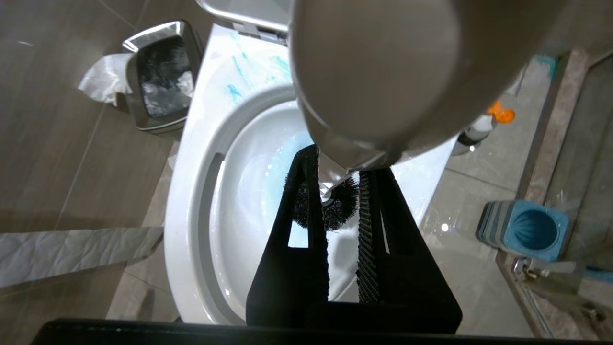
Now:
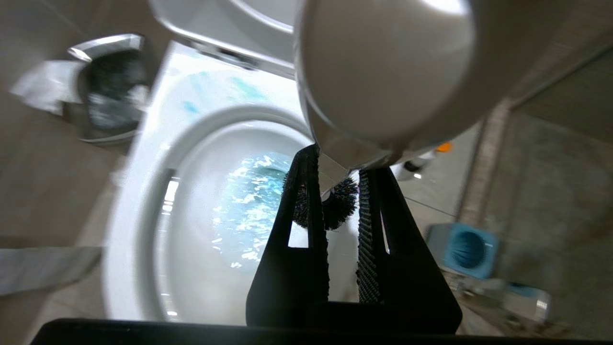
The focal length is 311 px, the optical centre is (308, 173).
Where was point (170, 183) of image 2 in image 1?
[221, 166]
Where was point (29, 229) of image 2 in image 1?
[102, 211]
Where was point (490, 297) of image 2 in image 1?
[559, 281]
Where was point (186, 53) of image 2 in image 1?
[226, 35]
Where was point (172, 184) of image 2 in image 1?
[222, 168]
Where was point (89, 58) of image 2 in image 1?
[136, 48]
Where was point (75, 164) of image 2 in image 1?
[135, 151]
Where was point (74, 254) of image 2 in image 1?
[142, 233]
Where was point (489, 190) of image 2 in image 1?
[560, 163]
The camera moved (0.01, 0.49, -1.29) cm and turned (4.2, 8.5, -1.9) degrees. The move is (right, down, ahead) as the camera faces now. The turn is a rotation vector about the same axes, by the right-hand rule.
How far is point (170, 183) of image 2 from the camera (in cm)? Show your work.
Same point in image 1: (221, 166)
Lens distortion: small
Without the rotation = (221, 166) rotated by (-4.2, -8.5, 1.9) degrees = (169, 185)
Shift in y = 185 - 183 = 2 px, too small to triangulate
Estimated depth ≈ 51.0 cm
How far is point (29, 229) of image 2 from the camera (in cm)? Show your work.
Same point in image 1: (102, 211)
Lens distortion: small
Without the rotation = (102, 211) rotated by (-4.2, -8.5, 1.9) degrees = (23, 232)
Shift in x = 23 - 29 = -6 px, too small to triangulate
Estimated depth ≈ 70.9 cm
